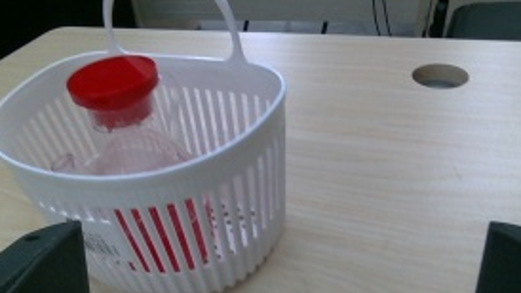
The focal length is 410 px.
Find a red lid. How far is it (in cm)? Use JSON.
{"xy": [113, 82], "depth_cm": 18.5}
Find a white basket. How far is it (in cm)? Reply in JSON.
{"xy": [160, 257], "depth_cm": 20.5}
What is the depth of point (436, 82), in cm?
40.8
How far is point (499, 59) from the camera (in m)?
0.397
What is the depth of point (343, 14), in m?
1.574
